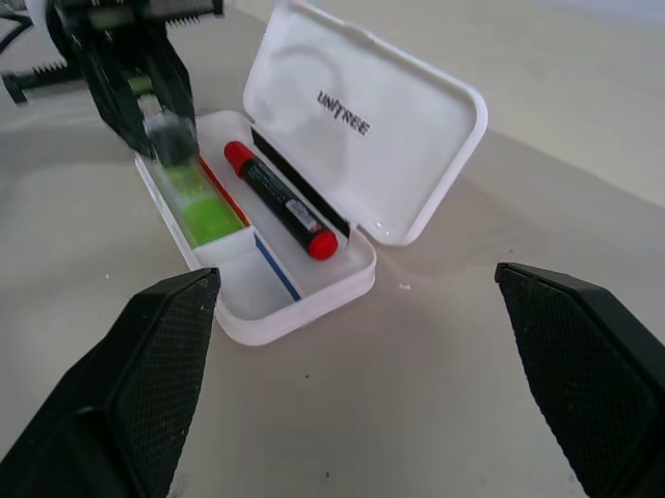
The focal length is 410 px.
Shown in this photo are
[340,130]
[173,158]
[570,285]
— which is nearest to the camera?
[570,285]

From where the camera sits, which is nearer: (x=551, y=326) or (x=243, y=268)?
(x=551, y=326)

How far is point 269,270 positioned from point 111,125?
10.7cm

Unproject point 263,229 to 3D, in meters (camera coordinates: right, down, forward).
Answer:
(-0.040, -0.012, 0.258)

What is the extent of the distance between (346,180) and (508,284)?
0.17m

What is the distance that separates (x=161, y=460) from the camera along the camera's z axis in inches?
2.62

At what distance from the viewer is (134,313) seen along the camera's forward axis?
70 millimetres

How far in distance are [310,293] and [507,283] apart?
0.14 metres

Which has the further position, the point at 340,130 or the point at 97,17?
the point at 340,130

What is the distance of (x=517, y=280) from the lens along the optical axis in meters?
0.09

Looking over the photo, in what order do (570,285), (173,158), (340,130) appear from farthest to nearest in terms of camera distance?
(340,130) → (173,158) → (570,285)

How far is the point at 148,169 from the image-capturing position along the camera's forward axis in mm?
288

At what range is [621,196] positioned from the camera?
0.958 feet

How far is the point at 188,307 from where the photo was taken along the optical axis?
8.2 cm

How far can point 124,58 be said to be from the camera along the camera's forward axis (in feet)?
0.66

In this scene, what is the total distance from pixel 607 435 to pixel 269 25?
12.70 inches

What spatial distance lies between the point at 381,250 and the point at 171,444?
0.19m

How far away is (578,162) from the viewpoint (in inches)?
12.68

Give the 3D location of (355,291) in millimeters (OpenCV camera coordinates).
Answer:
(15, 23, 218)

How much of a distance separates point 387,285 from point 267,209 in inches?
3.67

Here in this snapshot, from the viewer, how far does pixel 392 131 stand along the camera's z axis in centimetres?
22.9

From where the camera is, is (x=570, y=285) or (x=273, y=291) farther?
(x=273, y=291)

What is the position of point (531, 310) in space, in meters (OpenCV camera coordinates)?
(0.044, 0.013, 0.087)
